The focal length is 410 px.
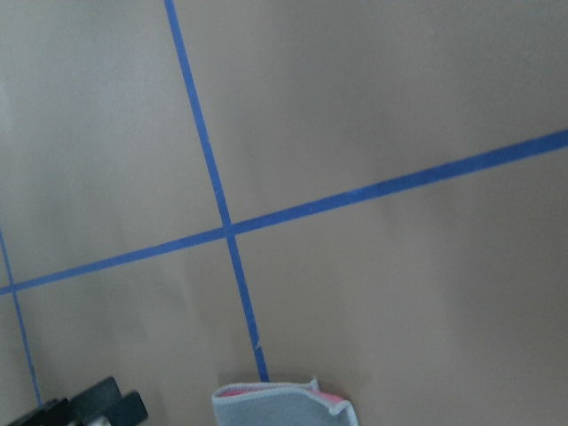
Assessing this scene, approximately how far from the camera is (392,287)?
0.30 metres

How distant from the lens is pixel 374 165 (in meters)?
0.30

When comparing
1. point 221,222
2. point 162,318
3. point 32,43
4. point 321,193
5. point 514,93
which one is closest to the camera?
point 514,93

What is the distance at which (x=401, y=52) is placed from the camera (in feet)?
0.92

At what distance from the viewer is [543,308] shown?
0.25 m

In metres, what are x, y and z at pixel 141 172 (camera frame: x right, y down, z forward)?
(-0.146, -0.040, 0.418)

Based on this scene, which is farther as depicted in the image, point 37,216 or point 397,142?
point 37,216

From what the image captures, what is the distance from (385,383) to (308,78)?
0.788 ft

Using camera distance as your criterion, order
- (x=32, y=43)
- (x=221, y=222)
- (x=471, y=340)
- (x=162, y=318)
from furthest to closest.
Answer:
(x=32, y=43)
(x=162, y=318)
(x=221, y=222)
(x=471, y=340)

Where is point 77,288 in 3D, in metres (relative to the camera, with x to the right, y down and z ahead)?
(-0.249, 0.093, 0.493)

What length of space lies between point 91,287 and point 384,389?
0.35m

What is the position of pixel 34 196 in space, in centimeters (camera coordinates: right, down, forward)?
(-31.8, -1.9, 51.9)

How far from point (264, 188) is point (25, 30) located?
386 millimetres

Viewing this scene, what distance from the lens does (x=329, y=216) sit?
31.8 cm

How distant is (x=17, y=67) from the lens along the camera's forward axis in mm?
508

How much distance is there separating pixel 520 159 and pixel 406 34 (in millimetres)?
111

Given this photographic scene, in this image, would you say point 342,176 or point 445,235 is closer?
point 445,235

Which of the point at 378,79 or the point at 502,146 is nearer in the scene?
the point at 502,146

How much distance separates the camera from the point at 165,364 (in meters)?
0.43

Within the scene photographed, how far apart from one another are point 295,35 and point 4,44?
1.380 feet

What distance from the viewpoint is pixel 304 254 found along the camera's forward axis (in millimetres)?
332

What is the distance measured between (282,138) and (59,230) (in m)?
0.33

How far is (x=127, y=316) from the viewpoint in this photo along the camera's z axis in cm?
45.2
